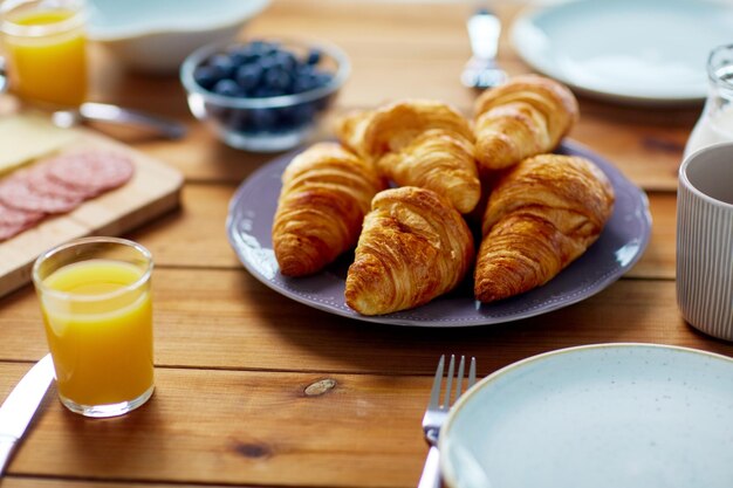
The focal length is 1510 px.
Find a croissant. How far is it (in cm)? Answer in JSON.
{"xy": [540, 222], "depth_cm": 93.0}
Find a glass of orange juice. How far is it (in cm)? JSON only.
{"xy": [98, 322], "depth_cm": 83.6}
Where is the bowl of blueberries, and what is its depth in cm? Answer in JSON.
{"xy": [264, 90], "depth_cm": 115.4}
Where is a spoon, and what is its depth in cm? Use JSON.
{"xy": [118, 118], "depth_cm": 120.1}
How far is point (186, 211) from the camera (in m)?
1.078
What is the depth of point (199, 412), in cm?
86.4
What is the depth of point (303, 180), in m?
0.973
